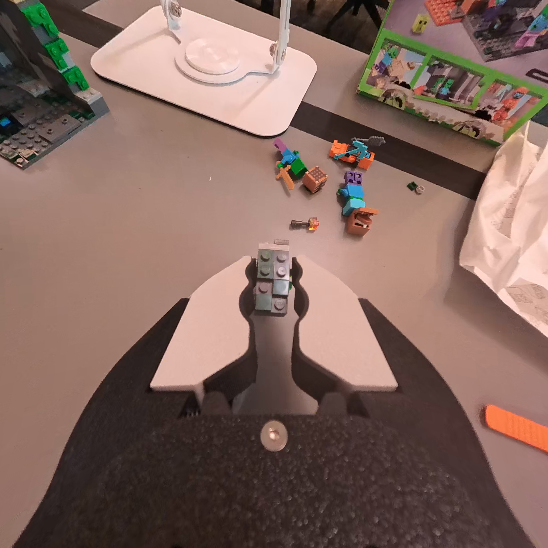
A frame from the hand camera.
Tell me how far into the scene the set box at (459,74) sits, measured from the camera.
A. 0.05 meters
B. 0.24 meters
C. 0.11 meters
B
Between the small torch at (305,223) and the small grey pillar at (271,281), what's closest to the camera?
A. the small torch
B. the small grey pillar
B
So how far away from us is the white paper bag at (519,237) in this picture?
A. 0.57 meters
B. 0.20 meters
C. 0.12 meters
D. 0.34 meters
B
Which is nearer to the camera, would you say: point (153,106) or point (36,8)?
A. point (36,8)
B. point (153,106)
A
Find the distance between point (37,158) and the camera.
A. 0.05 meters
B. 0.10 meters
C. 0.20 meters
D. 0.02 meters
C
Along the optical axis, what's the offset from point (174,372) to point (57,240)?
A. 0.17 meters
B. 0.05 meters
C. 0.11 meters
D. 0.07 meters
C
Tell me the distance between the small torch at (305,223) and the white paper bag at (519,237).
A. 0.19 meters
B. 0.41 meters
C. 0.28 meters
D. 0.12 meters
A
